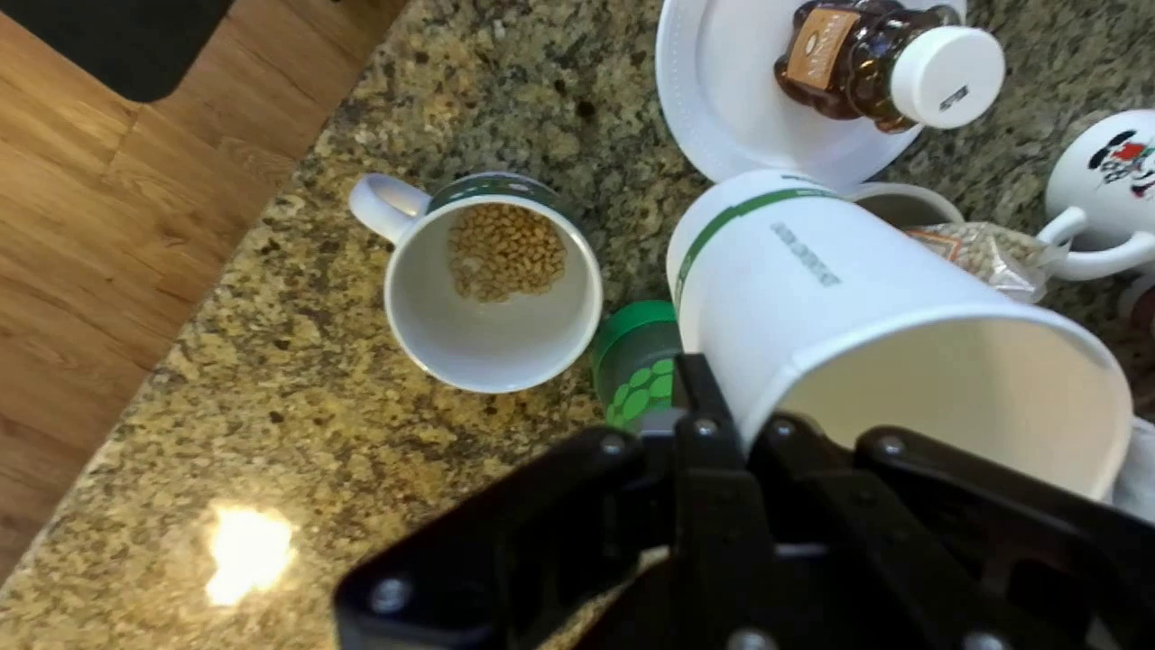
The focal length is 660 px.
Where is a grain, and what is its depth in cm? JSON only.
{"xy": [507, 251], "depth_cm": 43.9}
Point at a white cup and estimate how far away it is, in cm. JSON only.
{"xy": [1101, 186], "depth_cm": 42.0}
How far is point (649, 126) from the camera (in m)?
0.42
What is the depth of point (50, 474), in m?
1.68
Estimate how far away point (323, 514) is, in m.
0.55
